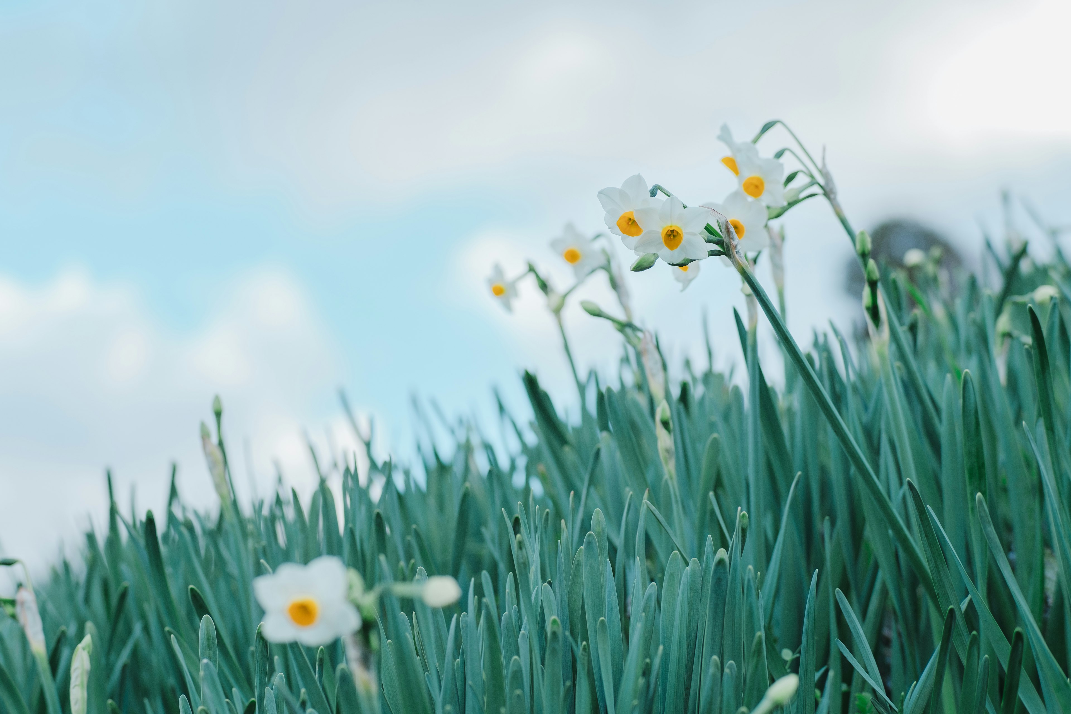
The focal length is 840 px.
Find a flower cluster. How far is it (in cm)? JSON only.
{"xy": [332, 601], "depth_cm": 23.8}
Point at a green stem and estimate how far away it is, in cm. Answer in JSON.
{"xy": [840, 433], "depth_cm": 36.1}
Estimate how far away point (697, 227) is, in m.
0.38
